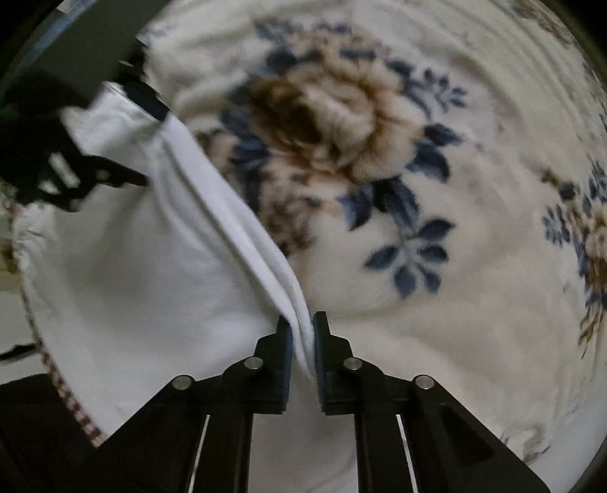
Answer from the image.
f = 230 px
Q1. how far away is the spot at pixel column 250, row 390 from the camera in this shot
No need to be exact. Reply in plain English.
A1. It's roughly 6 centimeters from the lens.

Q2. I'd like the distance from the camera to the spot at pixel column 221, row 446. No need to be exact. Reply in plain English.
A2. Estimated at 4 centimeters.

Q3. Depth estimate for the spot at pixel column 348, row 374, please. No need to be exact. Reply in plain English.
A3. I'd estimate 7 centimeters.

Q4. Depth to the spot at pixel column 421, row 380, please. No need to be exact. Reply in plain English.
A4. About 6 centimeters from the camera.

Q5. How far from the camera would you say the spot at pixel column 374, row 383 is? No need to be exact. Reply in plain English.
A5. The depth is 6 centimeters.

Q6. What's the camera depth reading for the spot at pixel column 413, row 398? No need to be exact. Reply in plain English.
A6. Roughly 6 centimeters from the viewpoint.

